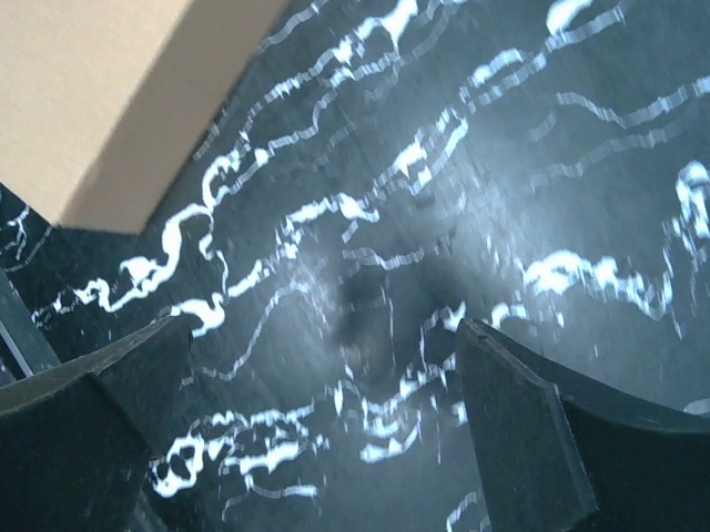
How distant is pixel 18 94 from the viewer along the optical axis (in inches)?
8.42

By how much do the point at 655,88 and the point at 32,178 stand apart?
29.0 cm

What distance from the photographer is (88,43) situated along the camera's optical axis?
20.7 cm

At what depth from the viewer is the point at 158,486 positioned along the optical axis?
27.7 centimetres

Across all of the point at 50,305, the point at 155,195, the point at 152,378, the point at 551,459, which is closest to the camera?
the point at 551,459

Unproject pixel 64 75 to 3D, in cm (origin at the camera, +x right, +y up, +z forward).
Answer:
(-12.9, 8.5, 21.0)

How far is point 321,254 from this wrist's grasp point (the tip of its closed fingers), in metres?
0.110

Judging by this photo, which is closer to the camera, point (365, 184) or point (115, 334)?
point (365, 184)

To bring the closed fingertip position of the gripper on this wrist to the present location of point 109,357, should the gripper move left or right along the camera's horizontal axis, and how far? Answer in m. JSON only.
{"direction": "left", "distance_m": 0.042}

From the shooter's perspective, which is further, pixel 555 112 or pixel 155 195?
pixel 155 195

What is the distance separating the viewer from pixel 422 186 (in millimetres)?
245

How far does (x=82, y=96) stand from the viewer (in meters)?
0.208

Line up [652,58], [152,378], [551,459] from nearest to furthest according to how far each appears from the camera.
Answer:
1. [551,459]
2. [152,378]
3. [652,58]

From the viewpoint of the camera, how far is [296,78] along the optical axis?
0.837 ft

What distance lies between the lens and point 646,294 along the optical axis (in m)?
0.229

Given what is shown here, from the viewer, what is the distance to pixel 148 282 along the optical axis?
274mm

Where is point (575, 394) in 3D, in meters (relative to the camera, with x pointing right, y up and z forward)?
(0.039, -0.023, 0.085)

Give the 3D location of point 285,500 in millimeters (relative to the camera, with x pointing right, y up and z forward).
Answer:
(-39, -130, 263)

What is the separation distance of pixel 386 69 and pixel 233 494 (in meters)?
0.247

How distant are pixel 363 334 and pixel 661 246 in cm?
14.9

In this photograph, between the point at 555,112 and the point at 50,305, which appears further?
the point at 50,305

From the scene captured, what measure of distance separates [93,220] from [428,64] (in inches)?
7.21

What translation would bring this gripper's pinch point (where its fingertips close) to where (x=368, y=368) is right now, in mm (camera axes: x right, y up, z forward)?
(19, -35, 104)

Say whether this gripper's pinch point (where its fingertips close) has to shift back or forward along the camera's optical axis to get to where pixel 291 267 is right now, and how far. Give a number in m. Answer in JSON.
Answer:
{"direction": "forward", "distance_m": 0.110}

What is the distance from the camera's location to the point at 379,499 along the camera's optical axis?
254 mm

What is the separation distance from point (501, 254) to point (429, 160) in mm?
59

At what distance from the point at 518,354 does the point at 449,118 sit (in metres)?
0.164
